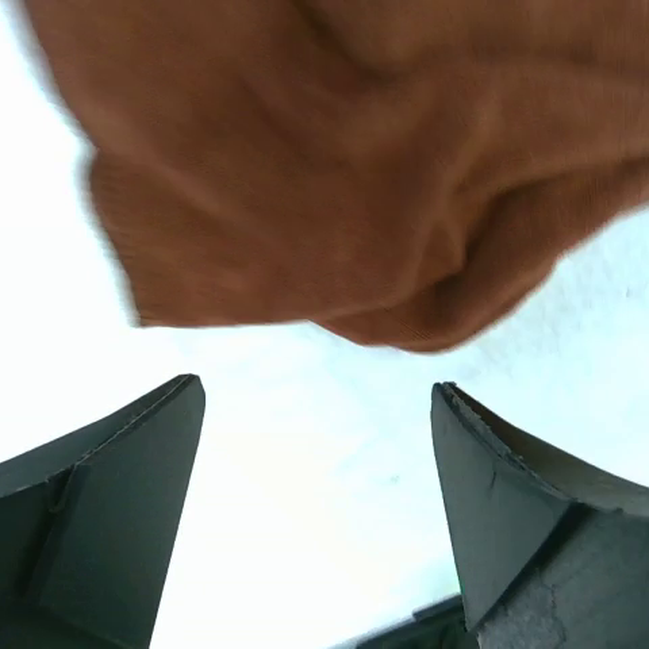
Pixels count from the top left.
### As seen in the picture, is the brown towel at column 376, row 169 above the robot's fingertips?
yes

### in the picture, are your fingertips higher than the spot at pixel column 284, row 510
yes

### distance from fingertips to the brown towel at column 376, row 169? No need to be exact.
10 cm

